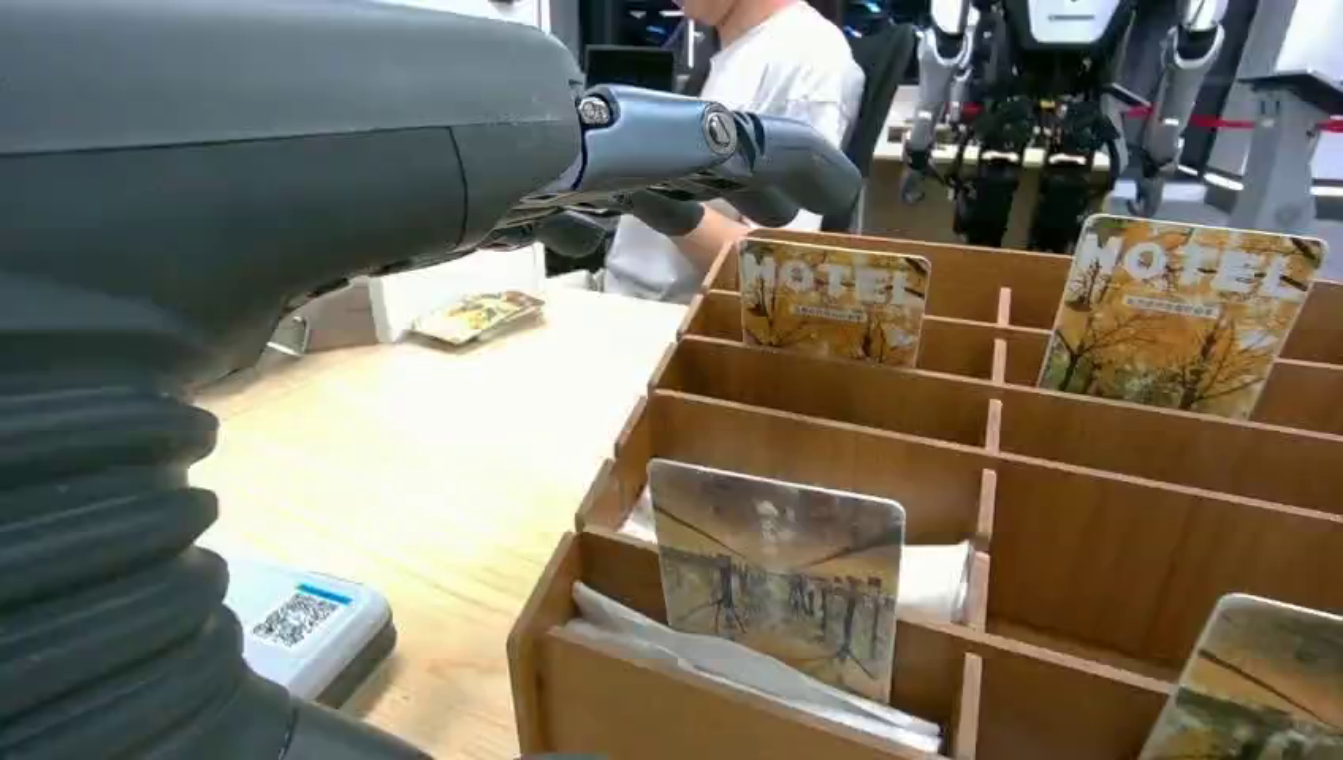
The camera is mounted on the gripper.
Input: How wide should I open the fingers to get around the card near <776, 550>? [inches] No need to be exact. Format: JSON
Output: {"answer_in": 2}
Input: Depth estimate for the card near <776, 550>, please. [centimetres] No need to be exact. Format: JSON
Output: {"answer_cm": 14}
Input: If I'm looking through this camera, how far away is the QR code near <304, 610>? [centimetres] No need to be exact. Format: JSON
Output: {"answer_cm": 22}
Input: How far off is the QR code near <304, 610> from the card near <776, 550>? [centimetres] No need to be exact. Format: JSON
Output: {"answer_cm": 17}
